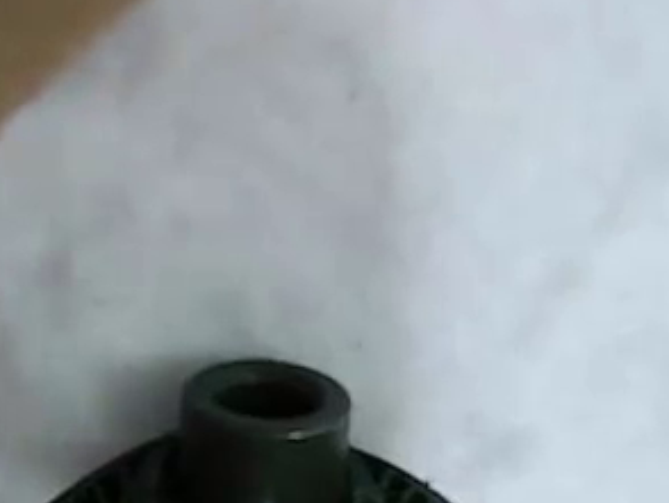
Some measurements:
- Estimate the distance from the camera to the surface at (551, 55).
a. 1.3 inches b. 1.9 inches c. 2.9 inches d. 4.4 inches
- d
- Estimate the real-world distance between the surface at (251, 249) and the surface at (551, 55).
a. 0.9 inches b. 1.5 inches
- b
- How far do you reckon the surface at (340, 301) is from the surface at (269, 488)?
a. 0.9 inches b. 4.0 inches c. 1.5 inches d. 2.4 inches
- a
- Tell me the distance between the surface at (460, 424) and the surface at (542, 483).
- 0.5 inches
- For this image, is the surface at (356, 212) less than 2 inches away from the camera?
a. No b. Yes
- a
